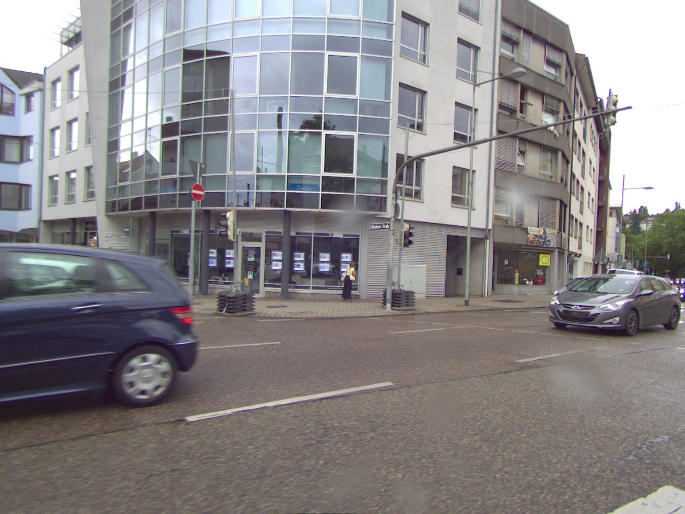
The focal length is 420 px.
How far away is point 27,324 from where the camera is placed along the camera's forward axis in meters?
3.63

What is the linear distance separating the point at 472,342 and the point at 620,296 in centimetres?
479

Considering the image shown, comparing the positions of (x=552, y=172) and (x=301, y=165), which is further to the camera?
(x=552, y=172)

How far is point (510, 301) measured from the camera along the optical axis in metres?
18.7

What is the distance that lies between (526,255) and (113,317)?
3133 cm

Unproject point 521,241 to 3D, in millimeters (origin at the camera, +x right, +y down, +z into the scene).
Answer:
(10178, -848, 24485)

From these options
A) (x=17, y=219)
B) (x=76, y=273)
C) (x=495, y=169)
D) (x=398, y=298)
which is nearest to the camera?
(x=76, y=273)

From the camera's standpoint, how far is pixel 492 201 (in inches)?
897

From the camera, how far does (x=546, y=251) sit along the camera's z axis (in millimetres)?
26329

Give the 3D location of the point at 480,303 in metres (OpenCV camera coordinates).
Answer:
(5.62, 1.83, 17.45)

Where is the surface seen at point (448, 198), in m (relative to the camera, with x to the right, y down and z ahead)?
(5.12, -2.73, 20.70)

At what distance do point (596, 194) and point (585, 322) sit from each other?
48.7 m

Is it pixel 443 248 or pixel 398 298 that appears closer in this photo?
pixel 398 298

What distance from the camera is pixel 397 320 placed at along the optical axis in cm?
1150

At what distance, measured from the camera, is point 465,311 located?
47.8ft

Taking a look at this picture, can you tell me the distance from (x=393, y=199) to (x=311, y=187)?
359 centimetres

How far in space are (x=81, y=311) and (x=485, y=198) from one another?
2113 cm

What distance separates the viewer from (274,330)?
29.3 ft

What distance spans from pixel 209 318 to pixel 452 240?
21.2 m

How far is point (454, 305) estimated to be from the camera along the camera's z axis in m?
16.3

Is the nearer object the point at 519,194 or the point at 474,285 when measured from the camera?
the point at 474,285

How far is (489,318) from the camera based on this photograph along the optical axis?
12.8 m

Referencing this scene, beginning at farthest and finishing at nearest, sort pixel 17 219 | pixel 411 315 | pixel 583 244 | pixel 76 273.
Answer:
1. pixel 583 244
2. pixel 17 219
3. pixel 411 315
4. pixel 76 273
